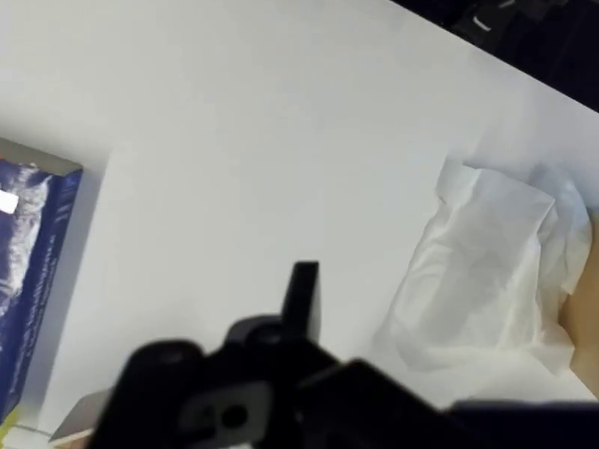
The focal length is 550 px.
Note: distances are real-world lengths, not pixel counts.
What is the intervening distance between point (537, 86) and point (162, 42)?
30.3cm

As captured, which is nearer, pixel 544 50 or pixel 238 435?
pixel 238 435

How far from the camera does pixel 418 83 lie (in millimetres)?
440

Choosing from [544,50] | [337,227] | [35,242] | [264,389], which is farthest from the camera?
[544,50]

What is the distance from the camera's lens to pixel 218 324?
1.628 ft

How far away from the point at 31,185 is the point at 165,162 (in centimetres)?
9.5

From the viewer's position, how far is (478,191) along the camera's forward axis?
46.0cm

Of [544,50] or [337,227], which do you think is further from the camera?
[544,50]

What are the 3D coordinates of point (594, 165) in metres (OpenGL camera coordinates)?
(0.258, 0.052, -0.454)

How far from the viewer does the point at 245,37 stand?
43.5 cm

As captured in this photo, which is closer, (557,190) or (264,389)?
(264,389)

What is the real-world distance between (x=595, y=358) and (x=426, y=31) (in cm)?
30.4

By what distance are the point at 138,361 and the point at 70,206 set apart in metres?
0.382

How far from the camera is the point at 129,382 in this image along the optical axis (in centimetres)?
10.3

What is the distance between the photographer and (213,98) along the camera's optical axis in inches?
17.61

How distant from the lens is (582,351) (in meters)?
0.453

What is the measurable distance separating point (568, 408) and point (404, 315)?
0.403 m

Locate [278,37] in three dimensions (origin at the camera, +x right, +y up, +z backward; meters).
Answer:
(-0.016, 0.147, -0.435)

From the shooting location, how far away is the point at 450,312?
484 mm

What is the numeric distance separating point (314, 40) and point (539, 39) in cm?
95.4

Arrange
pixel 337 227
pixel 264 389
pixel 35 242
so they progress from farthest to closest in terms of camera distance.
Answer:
pixel 337 227, pixel 35 242, pixel 264 389

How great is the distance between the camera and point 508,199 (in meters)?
0.461

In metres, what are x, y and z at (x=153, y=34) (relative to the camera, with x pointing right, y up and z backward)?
(-0.111, 0.146, -0.437)
